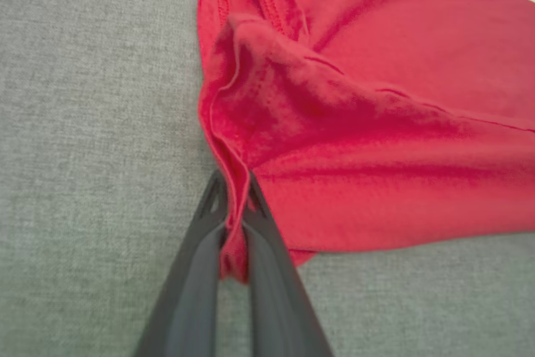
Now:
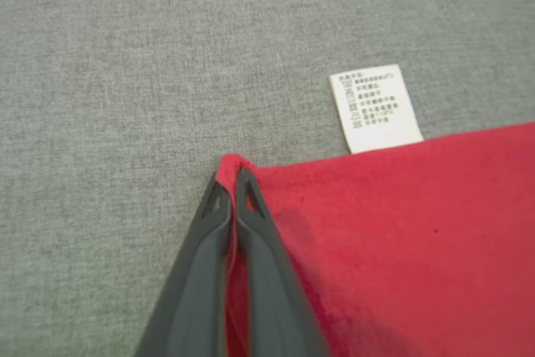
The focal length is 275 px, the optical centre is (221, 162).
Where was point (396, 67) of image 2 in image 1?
out of view
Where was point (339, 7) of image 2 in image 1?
out of view
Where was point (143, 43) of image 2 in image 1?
out of view
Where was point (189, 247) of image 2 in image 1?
on the gripper
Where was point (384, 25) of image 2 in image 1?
out of view
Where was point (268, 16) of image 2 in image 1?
out of view
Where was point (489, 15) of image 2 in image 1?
out of view
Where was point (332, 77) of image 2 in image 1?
out of view
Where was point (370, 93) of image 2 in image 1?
out of view
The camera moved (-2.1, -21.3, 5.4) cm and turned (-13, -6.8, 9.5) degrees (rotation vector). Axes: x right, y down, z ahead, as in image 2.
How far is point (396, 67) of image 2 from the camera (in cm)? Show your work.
In image 1: out of view, so can't triangulate
Estimated depth ≈ 10.1 cm
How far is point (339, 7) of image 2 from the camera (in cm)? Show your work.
In image 1: out of view, so can't triangulate
Estimated depth ≈ 11.1 cm
